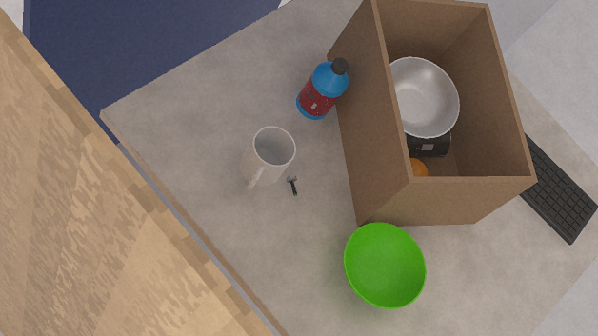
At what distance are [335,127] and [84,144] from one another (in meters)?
0.794

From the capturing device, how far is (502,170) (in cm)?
143.5

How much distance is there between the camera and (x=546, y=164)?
1649mm

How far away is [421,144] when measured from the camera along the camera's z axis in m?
1.494

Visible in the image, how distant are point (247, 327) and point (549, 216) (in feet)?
3.355

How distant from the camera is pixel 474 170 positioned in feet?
4.990

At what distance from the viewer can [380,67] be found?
1.361 meters

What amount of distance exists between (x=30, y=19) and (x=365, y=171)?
0.651 m

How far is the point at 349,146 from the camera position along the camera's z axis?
1.482 metres

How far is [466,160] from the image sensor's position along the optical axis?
1.550m

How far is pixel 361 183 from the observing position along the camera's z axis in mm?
1434

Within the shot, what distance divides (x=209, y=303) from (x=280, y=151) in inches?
26.50

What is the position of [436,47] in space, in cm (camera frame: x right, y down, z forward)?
(28.9, -25.4, 160.4)

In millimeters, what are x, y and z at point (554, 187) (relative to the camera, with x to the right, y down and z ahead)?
(549, 43, 1632)

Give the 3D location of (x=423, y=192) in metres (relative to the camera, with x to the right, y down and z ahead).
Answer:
(0.214, 0.043, 1.318)

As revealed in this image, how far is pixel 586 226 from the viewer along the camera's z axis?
5.367 feet

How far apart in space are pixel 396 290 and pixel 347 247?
136 millimetres
